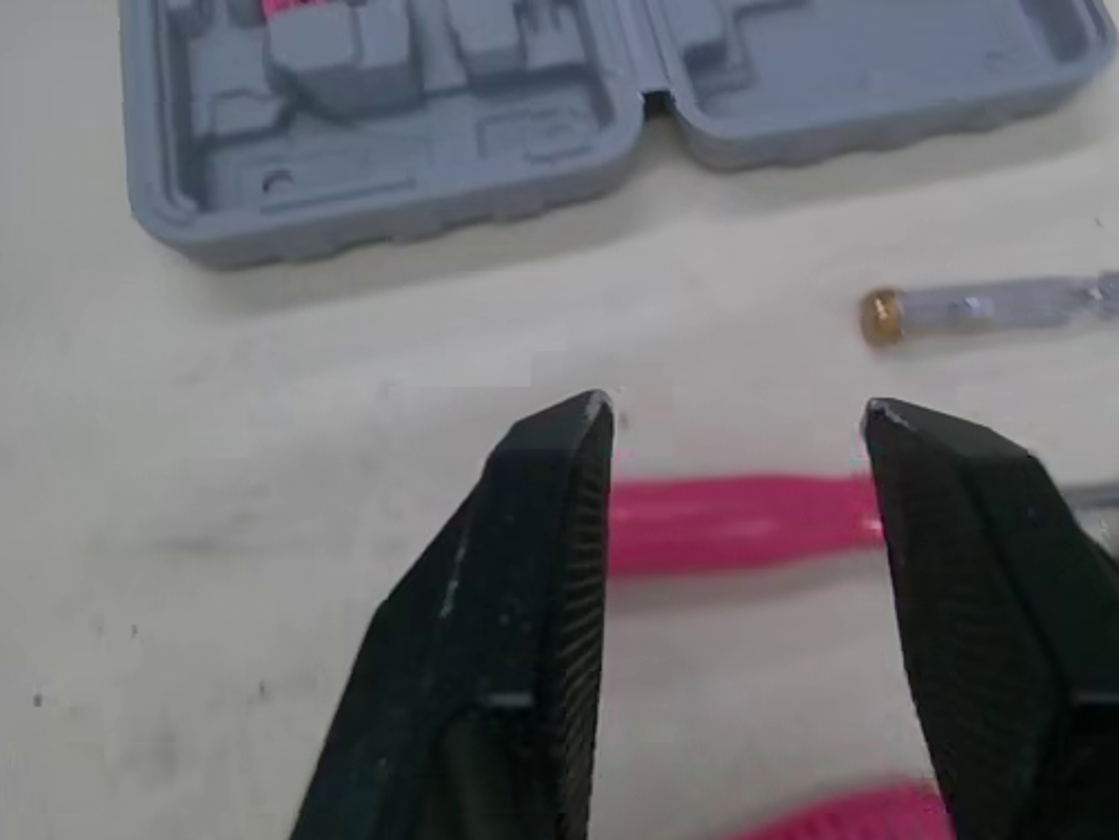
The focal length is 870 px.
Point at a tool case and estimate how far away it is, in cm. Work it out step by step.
Pixel: (402, 27)
Opposite edges: (123, 42), (1115, 42)
Span in pixels = 1115 − 123 = 992 px
Physical span ≈ 25.7 cm
Distance from the camera = focal length × physical span / span in pixels = 870 × 25.7 / 992 = 22.5 cm
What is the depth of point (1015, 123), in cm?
24.1
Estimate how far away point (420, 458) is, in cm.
19.8
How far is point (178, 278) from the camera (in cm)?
20.7
